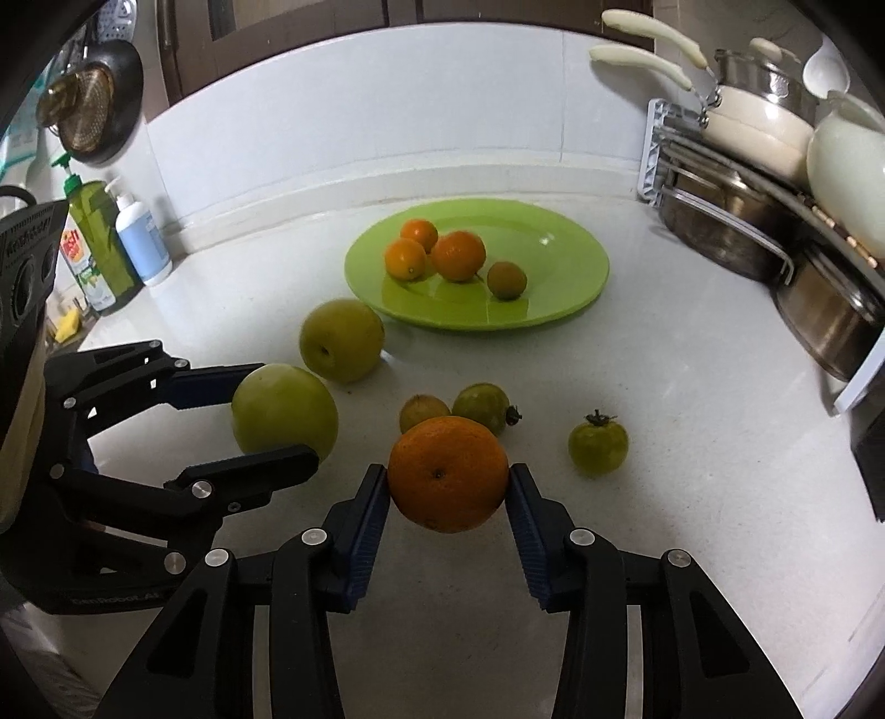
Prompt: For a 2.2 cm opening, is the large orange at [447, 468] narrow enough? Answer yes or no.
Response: No.

